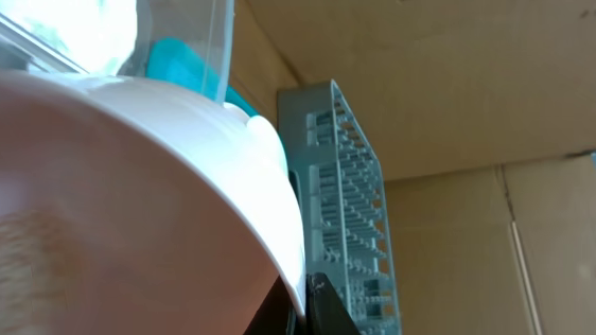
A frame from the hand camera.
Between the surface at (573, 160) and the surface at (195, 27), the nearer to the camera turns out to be the surface at (195, 27).
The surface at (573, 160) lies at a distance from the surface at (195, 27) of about 47 inches.
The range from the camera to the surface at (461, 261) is 42 inches.
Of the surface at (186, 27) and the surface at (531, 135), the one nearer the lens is the surface at (186, 27).
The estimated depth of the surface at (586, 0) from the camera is 22 inches.
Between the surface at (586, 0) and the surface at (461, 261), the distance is 30 inches.
